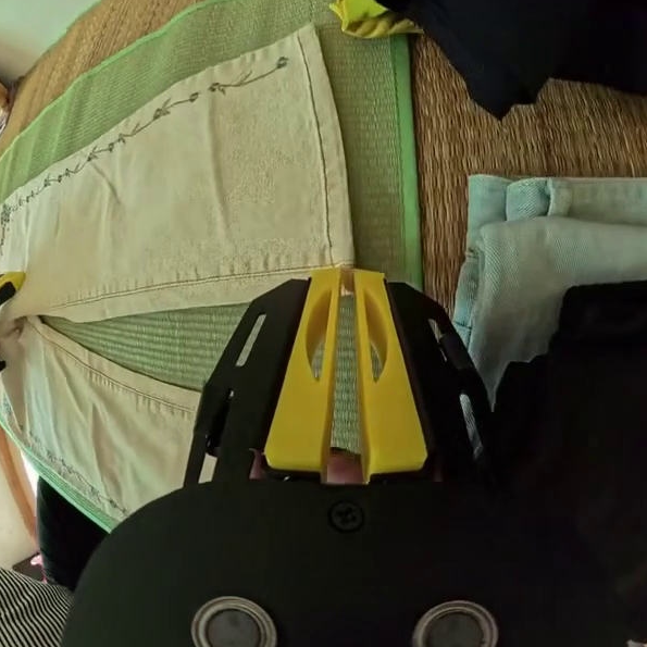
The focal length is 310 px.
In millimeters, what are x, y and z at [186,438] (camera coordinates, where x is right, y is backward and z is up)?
(-99, -205, -85)

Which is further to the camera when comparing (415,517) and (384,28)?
(384,28)

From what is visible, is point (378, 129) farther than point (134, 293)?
No

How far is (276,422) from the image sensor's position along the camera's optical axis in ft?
0.23

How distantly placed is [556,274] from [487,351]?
4.2 cm

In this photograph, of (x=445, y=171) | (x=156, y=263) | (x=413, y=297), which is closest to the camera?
(x=413, y=297)

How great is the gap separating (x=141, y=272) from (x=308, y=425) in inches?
8.12

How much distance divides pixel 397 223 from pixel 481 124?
7.8 centimetres

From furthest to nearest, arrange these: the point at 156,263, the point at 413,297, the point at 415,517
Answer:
the point at 156,263 > the point at 413,297 > the point at 415,517

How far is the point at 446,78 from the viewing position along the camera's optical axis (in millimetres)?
136

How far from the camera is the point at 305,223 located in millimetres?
168

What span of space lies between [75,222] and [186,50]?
0.20m

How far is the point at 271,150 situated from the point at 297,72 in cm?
6.1

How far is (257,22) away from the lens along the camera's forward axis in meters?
0.17

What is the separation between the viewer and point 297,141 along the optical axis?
0.540 feet

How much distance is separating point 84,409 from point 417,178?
1.147ft

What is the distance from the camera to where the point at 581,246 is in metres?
0.09

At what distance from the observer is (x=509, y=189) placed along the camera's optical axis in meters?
0.11

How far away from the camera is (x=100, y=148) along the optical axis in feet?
0.75

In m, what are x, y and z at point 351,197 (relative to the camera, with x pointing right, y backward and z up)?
(0.015, -0.159, 0.069)

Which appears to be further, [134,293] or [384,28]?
[134,293]

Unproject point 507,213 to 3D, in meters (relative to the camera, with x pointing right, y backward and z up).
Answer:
(0.083, -0.117, 0.048)

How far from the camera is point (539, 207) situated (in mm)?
101
